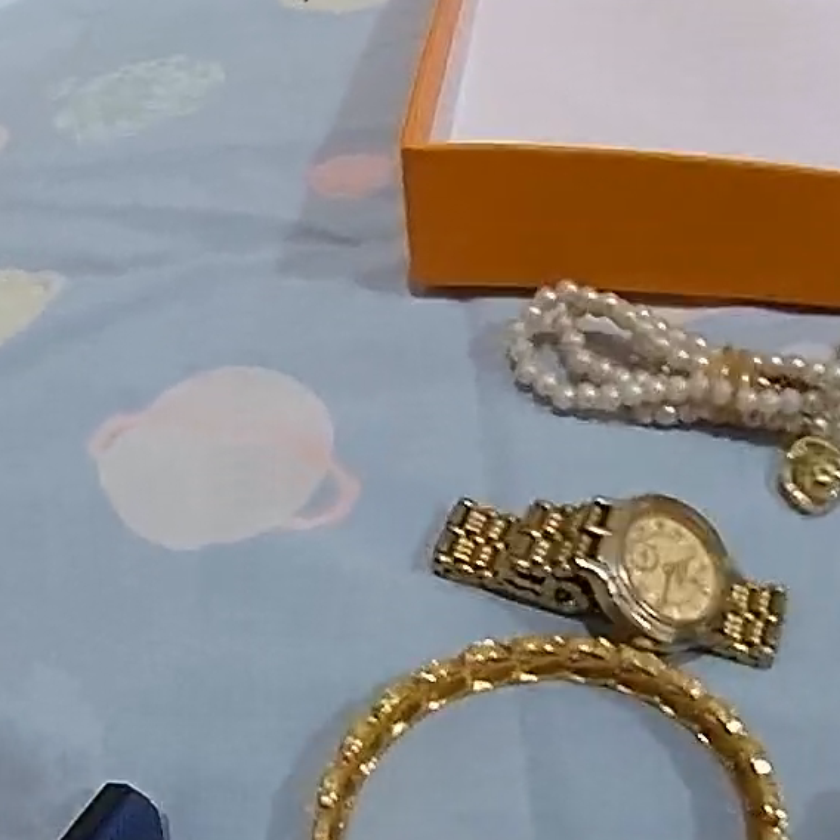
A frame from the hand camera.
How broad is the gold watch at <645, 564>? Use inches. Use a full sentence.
The width across the gold watch at <645, 564> works out to 0.8 inches.
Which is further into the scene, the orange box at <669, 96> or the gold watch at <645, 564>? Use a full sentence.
For the orange box at <669, 96> versus the gold watch at <645, 564>, the deeper object is the orange box.
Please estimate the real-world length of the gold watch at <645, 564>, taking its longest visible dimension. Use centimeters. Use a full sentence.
A ruler laid along the gold watch at <645, 564> would read about 5.2 centimeters.
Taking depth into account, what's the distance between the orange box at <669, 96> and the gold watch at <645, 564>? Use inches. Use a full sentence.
Between the orange box at <669, 96> and the gold watch at <645, 564>, the distance is 6.2 inches.
